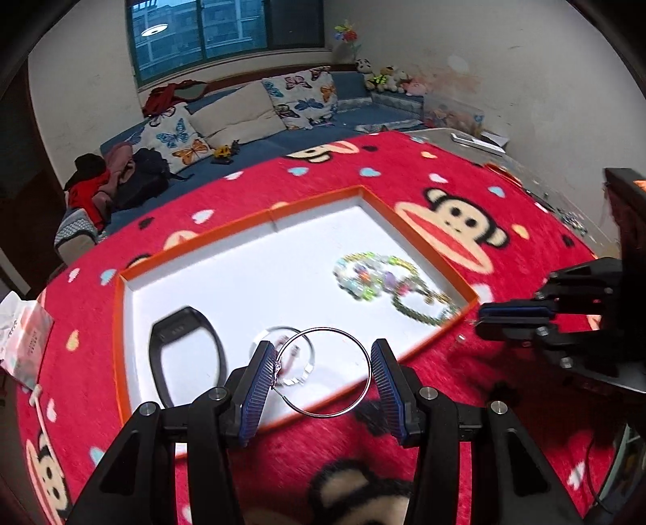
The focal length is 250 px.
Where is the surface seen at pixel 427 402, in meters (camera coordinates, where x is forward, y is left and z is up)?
(0.074, -0.036, -0.043)

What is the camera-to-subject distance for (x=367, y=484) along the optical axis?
0.12m

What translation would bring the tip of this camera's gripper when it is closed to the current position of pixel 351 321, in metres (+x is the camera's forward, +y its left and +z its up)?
(0.075, -0.024, 0.001)

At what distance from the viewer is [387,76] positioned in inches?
63.13

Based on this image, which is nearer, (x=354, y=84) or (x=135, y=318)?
(x=135, y=318)

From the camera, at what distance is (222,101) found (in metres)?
1.23

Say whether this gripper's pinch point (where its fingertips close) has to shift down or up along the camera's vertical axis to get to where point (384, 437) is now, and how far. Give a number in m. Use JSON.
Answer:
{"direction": "down", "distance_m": 0.075}

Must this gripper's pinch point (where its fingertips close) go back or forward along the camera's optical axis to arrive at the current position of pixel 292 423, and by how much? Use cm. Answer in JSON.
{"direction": "forward", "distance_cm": 2.4}

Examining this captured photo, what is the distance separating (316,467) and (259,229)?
23.3cm

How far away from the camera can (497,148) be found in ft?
1.62

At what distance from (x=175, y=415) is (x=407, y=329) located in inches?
7.16

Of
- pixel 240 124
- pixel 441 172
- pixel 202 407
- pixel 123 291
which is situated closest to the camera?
pixel 202 407

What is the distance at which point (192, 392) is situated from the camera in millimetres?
163

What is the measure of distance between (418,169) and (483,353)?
1.062ft

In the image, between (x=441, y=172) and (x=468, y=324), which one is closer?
(x=468, y=324)

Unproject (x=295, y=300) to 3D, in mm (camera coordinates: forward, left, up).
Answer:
(218, 25, -18)

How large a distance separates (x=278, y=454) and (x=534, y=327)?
0.19 m

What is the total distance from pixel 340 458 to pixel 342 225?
0.769 ft

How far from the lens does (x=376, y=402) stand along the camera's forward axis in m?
0.16

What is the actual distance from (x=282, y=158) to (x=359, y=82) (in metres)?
2.14

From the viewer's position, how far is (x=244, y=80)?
1.47 meters

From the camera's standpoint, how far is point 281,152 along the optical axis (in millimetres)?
1223

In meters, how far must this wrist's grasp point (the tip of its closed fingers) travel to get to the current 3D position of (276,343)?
0.07

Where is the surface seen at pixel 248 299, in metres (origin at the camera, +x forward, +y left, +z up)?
(0.219, 0.069, -0.017)

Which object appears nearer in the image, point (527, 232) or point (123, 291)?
point (123, 291)

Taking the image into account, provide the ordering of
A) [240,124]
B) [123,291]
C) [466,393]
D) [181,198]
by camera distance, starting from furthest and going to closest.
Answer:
1. [240,124]
2. [181,198]
3. [123,291]
4. [466,393]

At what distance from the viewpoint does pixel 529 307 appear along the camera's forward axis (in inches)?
4.82
